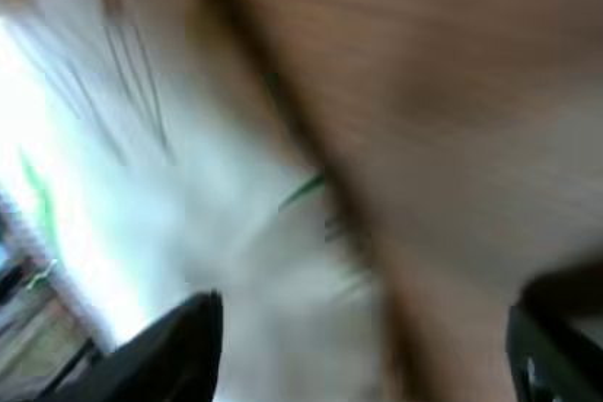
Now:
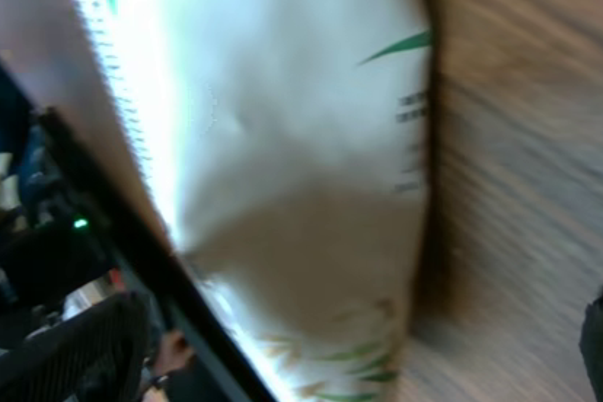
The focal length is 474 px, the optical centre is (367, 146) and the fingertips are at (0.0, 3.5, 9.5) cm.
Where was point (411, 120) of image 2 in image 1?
[336, 238]
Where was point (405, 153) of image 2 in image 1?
[340, 264]
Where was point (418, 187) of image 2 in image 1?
[363, 288]
